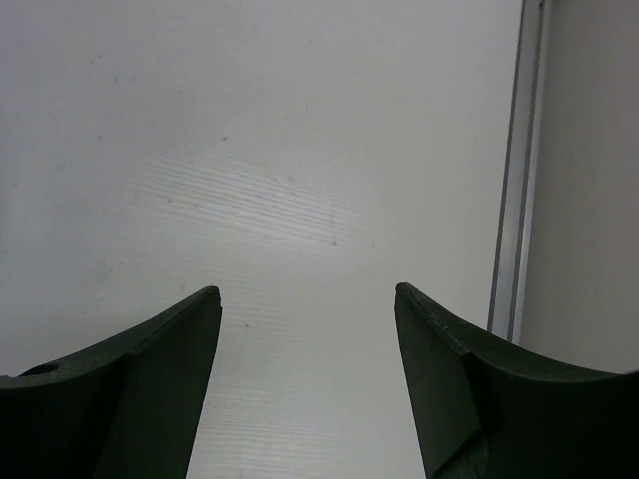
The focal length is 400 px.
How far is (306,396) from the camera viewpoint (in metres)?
0.323

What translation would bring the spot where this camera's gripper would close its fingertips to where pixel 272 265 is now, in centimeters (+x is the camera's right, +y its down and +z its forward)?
(-3.4, 0.0, 16.8)

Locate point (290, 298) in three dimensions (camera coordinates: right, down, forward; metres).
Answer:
(-0.026, 0.046, 0.321)

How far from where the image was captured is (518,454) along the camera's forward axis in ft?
0.200

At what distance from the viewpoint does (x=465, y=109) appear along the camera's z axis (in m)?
0.396

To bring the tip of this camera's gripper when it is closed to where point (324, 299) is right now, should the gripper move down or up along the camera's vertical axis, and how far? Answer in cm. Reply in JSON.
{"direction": "down", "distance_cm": 2.9}

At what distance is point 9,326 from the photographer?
0.828 ft

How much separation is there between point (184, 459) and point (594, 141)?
1.553 feet

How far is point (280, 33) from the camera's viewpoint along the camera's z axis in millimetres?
327

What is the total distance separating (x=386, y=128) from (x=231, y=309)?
0.691 ft

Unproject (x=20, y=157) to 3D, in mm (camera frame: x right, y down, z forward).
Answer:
(-199, -56, 258)

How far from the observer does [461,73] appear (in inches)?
15.56

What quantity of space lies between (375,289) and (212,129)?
0.626ft

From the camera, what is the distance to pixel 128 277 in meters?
0.279

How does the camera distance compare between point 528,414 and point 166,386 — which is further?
point 166,386

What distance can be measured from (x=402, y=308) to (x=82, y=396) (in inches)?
3.79

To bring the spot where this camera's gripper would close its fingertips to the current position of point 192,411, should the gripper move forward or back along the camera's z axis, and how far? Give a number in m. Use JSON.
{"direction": "back", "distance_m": 0.035}

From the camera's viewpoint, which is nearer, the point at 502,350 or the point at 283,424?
the point at 502,350

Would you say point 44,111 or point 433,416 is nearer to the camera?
point 433,416

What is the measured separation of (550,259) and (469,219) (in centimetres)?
12.0

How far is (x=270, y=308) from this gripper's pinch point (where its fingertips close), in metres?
0.173

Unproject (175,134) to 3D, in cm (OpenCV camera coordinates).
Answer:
(-10.9, -8.1, 29.4)

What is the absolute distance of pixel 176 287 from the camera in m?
0.290

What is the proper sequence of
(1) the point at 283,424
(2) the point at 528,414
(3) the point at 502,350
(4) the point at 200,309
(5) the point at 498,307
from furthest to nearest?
1. (5) the point at 498,307
2. (1) the point at 283,424
3. (4) the point at 200,309
4. (3) the point at 502,350
5. (2) the point at 528,414

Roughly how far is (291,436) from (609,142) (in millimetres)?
416

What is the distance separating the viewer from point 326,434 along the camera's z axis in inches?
12.93

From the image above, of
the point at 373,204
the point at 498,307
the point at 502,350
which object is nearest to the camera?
the point at 502,350
